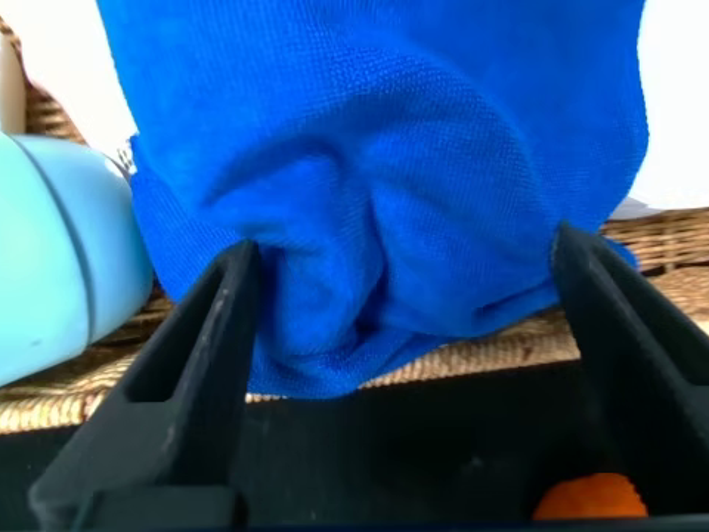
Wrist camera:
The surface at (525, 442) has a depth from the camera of 0.215 metres.
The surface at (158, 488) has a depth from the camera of 0.062 metres.
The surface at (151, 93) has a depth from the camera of 0.100 metres.
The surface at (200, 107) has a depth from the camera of 0.096 metres.
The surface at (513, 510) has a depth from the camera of 0.217 metres.
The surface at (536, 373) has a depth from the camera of 0.213 metres.
